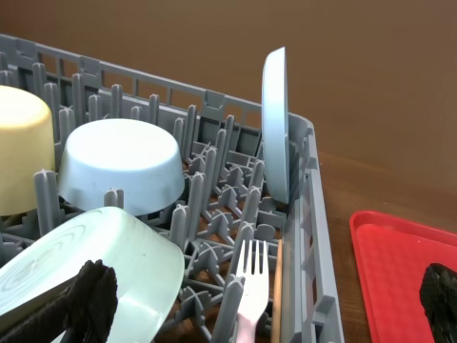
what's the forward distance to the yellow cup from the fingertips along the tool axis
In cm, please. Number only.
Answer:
13.5
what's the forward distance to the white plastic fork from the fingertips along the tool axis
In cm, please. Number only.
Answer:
8.3
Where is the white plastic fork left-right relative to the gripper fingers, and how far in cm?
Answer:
0.9 to the left
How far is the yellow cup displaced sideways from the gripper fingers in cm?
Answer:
18.8 to the left
